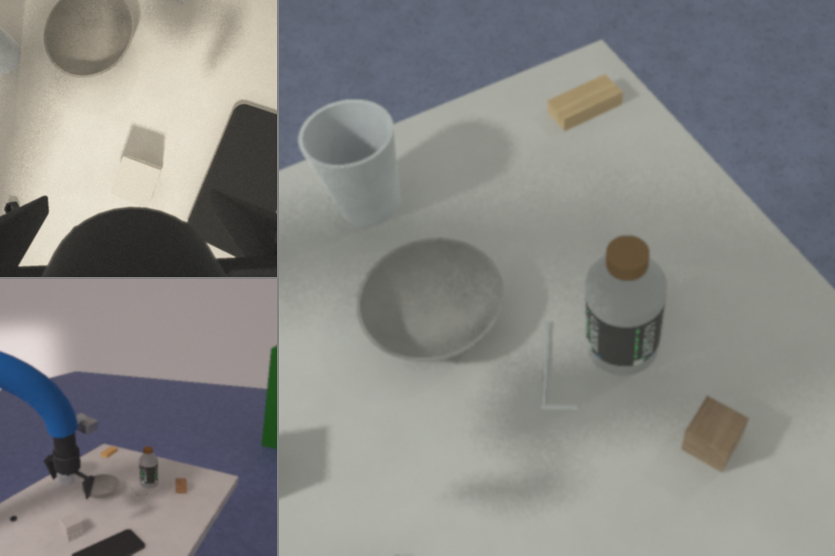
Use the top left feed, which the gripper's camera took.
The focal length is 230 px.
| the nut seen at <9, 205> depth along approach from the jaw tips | 16.1 cm. |
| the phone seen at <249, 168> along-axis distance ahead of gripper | 10.3 cm. |
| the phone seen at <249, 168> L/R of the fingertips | Right. |
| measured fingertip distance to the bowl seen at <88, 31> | 25.0 cm. |
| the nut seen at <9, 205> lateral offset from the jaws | 16.2 cm to the left. |
